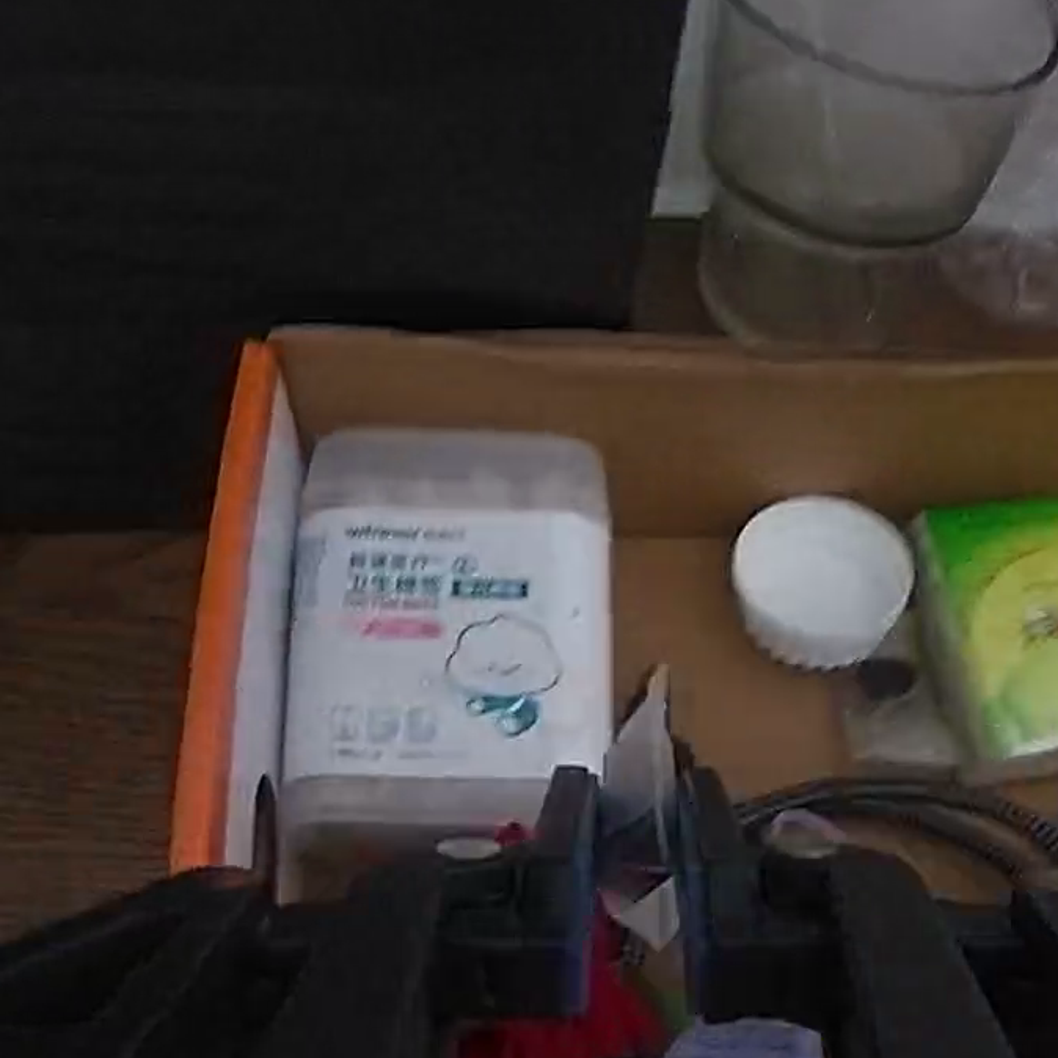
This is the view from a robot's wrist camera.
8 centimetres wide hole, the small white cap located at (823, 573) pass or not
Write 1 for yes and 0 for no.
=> 1
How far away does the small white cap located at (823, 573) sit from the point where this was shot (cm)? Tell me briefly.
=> The depth is 27.0 centimetres.
